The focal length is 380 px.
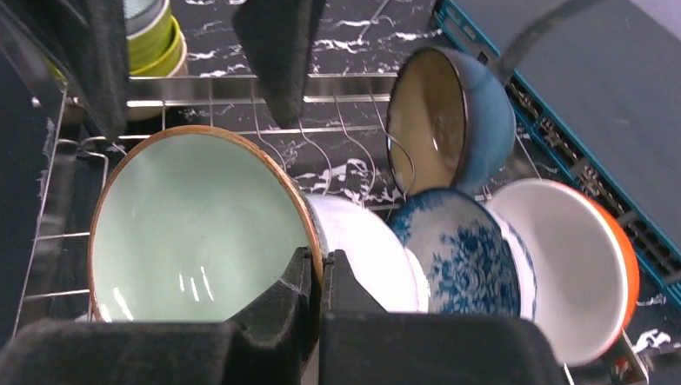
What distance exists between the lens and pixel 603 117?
15.65 inches

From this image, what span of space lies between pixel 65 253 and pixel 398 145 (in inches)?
12.05

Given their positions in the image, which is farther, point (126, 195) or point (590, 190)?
point (590, 190)

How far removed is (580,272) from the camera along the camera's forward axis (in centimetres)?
23.7

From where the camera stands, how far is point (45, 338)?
0.104ft

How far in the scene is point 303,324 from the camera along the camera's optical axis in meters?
0.093

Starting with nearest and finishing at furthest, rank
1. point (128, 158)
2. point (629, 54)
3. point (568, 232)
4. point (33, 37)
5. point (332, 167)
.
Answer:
point (33, 37) < point (128, 158) < point (568, 232) < point (332, 167) < point (629, 54)

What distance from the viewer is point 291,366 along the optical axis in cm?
7.2

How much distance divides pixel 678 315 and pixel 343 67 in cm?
41.6

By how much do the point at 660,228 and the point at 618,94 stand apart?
6.43 inches

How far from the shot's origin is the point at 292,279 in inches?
3.69

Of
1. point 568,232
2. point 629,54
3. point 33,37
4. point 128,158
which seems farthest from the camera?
point 629,54

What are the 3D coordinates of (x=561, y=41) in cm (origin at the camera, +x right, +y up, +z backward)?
(26.5, 18.2, -44.8)

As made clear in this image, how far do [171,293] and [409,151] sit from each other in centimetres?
25.6

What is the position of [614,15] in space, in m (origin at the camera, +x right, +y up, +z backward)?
(0.358, 0.232, -0.486)

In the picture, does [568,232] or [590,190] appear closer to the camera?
[568,232]

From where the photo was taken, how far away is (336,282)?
0.292 ft

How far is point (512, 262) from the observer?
0.214 m

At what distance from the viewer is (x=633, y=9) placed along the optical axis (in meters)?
0.499

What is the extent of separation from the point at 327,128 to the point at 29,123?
28.3cm

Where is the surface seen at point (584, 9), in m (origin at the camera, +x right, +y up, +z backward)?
(0.317, 0.239, -0.484)

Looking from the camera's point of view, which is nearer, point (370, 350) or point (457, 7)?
point (370, 350)

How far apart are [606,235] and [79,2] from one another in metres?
0.277
